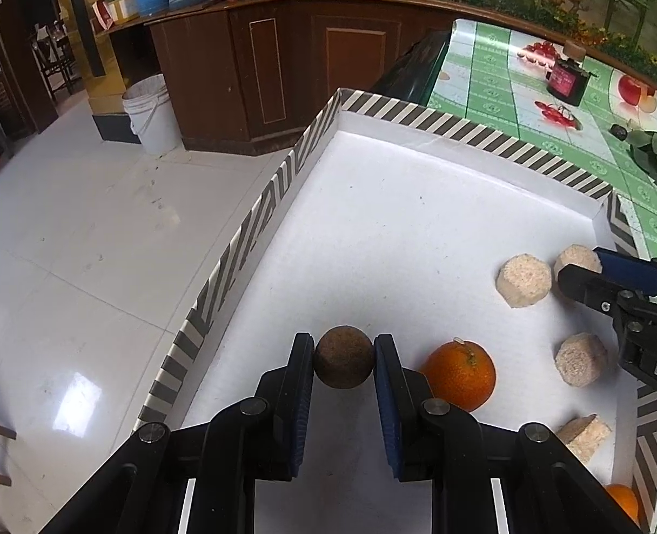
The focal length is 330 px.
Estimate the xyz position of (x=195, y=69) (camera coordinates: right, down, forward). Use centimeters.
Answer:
(-57.0, -82.9, 115.2)

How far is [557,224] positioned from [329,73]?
1.27 metres

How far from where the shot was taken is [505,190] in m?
0.21

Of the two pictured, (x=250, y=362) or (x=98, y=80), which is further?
(x=98, y=80)

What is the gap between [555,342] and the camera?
0.492 ft

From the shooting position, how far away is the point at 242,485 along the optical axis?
0.06 metres

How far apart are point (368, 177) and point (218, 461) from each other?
189 mm

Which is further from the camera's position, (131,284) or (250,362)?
(131,284)

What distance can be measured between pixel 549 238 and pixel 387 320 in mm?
136

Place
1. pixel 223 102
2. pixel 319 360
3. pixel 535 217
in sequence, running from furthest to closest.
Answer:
1. pixel 223 102
2. pixel 535 217
3. pixel 319 360

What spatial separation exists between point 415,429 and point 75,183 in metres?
2.14

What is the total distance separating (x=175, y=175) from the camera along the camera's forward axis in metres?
1.44

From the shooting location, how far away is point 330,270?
0.17 metres

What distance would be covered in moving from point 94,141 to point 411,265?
245.8cm

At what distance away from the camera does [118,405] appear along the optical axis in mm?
847

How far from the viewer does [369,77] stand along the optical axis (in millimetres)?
1169

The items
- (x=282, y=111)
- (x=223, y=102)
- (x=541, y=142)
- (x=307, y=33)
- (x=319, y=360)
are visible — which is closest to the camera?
(x=319, y=360)

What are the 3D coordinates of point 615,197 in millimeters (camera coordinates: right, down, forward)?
(215, -53, 177)

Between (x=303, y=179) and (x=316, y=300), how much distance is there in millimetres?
80

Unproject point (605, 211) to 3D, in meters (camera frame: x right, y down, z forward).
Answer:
(0.211, -0.043, 0.186)

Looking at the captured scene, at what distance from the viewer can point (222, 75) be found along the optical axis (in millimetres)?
1156

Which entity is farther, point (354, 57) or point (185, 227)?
point (185, 227)

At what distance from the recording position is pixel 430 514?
106 millimetres
